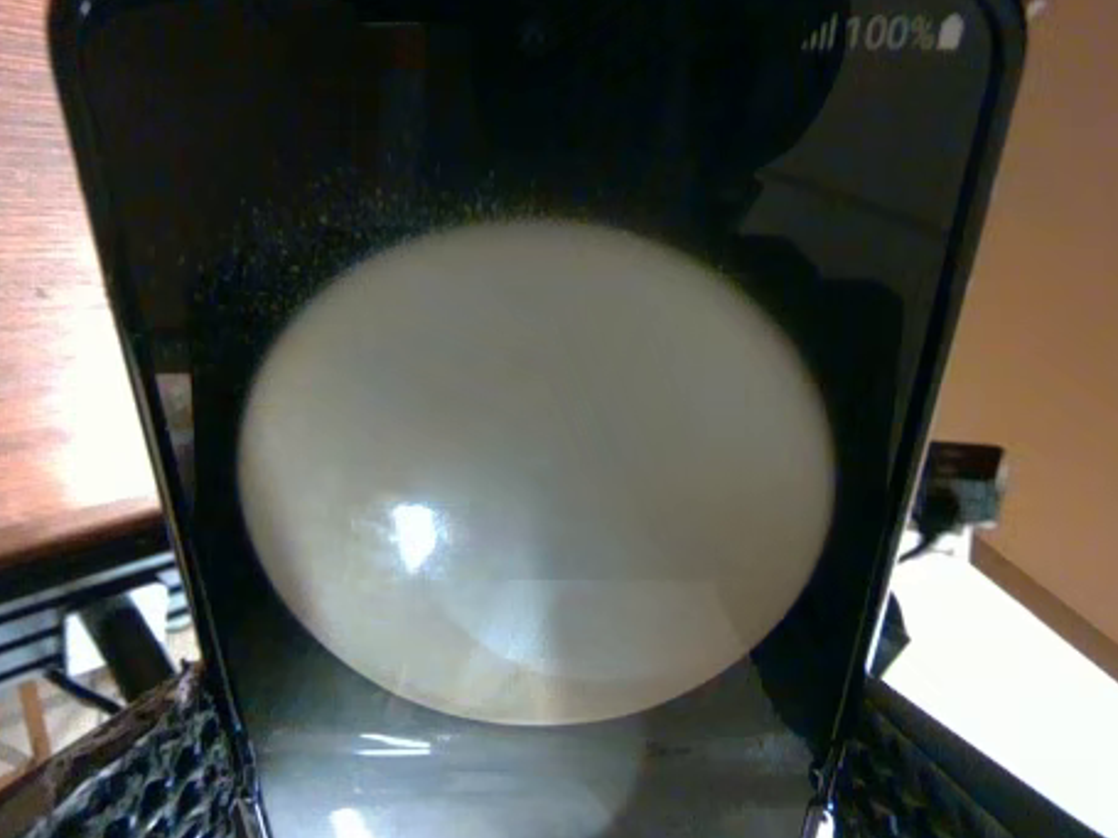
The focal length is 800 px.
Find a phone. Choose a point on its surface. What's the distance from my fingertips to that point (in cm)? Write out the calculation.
Where the fingertips would meet: at (541, 715), depth ≈ 9.5 cm
Phone: at (748, 133), depth ≈ 6.2 cm
Forward = object depth − fingertip depth = 6.2 − 9.5 = -3.3 cm
Right of the fingertips ≈ 1.6 cm
Down from the fingertips ≈ -5.7 cm
Straight-line distance = √(forward² + right² + down²) = √((-3.3)² + 1.6² + (-5.7)²) = 6.8 cm
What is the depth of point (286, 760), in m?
0.09
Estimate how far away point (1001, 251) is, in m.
0.78
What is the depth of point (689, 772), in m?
0.09
